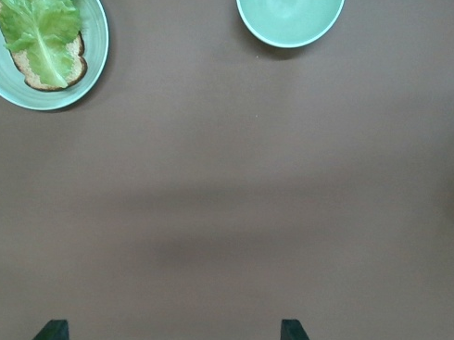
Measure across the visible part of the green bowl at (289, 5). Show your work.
Physical size ≈ 13.3 cm
Edges: (238, 6), (342, 6)
Size in pixels = 342 - 238 = 104 px
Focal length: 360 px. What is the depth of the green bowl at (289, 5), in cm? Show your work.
Distance from the camera = focal length * physical size / size in pixels = 360 * 13.3 / 104 = 46.0 cm
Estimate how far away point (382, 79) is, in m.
0.506
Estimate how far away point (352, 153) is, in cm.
52.7
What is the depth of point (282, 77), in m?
0.511
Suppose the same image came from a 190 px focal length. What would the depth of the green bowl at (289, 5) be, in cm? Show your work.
Distance from the camera = focal length * physical size / size in pixels = 190 * 13.3 / 104 = 24.3 cm
